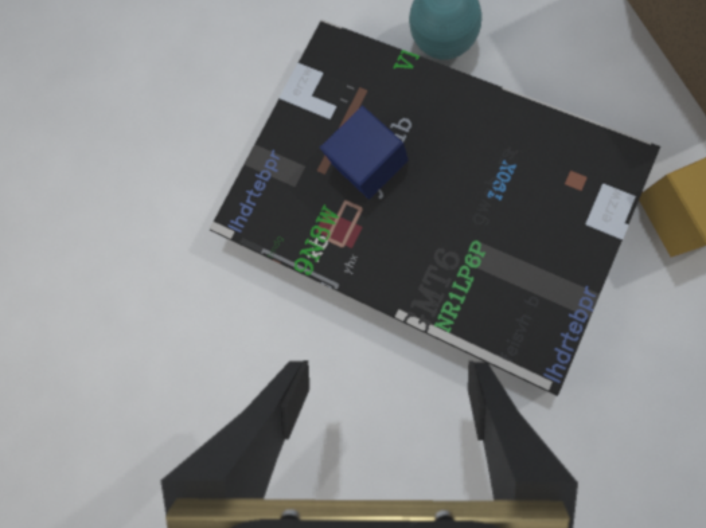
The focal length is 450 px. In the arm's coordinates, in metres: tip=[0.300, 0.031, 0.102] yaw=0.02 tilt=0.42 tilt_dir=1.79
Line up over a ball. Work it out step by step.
Ball: pixel (445, 19)
Spot straight below the gripper: (408, 361)
Offset right in the image ≈ 0.024 m
Offset up in the image ≈ 0.185 m
Image right, in the arm's axes = (cos(yaw), sin(yaw)) = (cos(0.02), sin(0.02)) = (1.000, 0.020)
Image up, in the arm's axes = (-sin(yaw), cos(yaw)) = (-0.020, 1.000)
Move = offset right · image right + offset up · image up = 0.024 · (1.000, 0.020) + 0.185 · (-0.020, 1.000) = (0.020, 0.185) m
Target = tip + move = (0.300, 0.031) + (0.020, 0.185) = (0.320, 0.216) m
Distance to move = √(0.020² + 0.185²) = 0.186 m
Already lined up (within 0.02 m)? 0.186 ≥ 0.02, so no
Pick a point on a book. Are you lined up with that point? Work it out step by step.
Book: pixel (456, 215)
Spot straight below the gripper: (408, 361)
Offset right in the image ≈ 0.029 m
Offset up in the image ≈ 0.078 m
Image right, in the arm's axes = (cos(yaw), sin(yaw)) = (cos(0.02), sin(0.02)) = (1.000, 0.020)
Image up, in the arm's axes = (-sin(yaw), cos(yaw)) = (-0.020, 1.000)
Move = offset right · image right + offset up · image up = 0.029 · (1.000, 0.020) + 0.078 · (-0.020, 1.000) = (0.027, 0.079) m
Target = tip + move = (0.300, 0.031) + (0.027, 0.079) = (0.327, 0.110) m
Distance to move = √(0.027² + 0.079²) = 0.083 m
Lined up (within 0.02 m)? 0.083 ≥ 0.02, so no
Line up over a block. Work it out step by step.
Block: pixel (365, 152)
Spot straight below the gripper: (408, 361)
Offset right in the image ≈ -0.017 m
Offset up in the image ≈ 0.105 m
Image right, in the arm's axes = (cos(yaw), sin(yaw)) = (cos(0.02), sin(0.02)) = (1.000, 0.020)
Image up, in the arm's axes = (-sin(yaw), cos(yaw)) = (-0.020, 1.000)
Move = offset right · image right + offset up · image up = -0.017 · (1.000, 0.020) + 0.105 · (-0.020, 1.000) = (-0.019, 0.105) m
Target = tip + move = (0.300, 0.031) + (-0.019, 0.105) = (0.281, 0.136) m
Distance to move = √((-0.019)² + 0.105²) = 0.107 m
Already lined up (within 0.02 m)? 0.107 ≥ 0.02, so no
